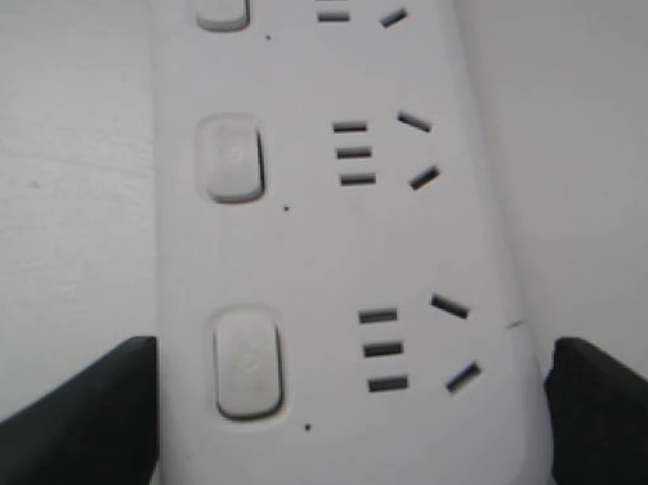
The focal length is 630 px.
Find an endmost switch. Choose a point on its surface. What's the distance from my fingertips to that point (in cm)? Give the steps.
Where the fingertips would meet: at (362, 409), depth ≈ 12.0 cm
Endmost switch: at (245, 333), depth ≈ 11.4 cm
Ahead = object depth − fingertip depth = 11.4 − 12.0 = -0.6 cm
Right of the fingertips ≈ -2.1 cm
Down from the fingertips ≈ -1.5 cm
Distance = √(ahead² + right² + down²) = √((-0.6)² + (-2.1)² + (-1.5)²) = 2.6 cm
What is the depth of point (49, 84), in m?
0.163
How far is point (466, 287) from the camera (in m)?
0.122
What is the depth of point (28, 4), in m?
0.171
